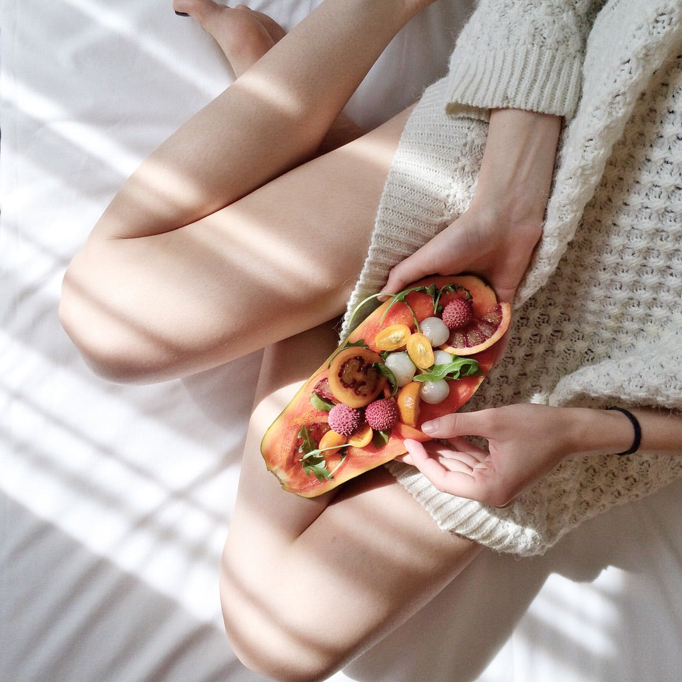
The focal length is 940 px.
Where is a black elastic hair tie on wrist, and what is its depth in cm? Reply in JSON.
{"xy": [635, 428], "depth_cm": 94.8}
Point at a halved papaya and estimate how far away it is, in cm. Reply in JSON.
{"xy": [373, 384], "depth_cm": 96.8}
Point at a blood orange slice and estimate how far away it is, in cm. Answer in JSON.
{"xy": [480, 331], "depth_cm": 98.4}
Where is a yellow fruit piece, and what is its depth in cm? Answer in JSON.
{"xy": [409, 403], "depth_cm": 97.4}
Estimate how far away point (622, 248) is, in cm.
93.1
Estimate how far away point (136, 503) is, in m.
1.12
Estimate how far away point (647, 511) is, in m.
1.14
